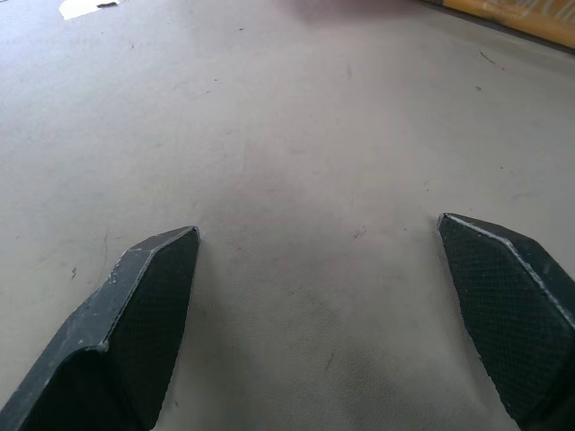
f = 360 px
Please report the distance between the lens and the surface at column 232, row 392. I need it in mm. Answer in JSON.
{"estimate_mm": 84}
Give me the range from the camera to the surface at column 525, row 27. I need it in mm. Answer in JSON.
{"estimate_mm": 154}
Say the depth of the surface at column 490, row 261. I need it in mm. Answer in JSON.
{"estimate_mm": 76}
I need to know which of the surface at column 370, row 406 and the surface at column 23, row 152 is farther from the camera. Answer in JSON.
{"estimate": "surface at column 23, row 152"}
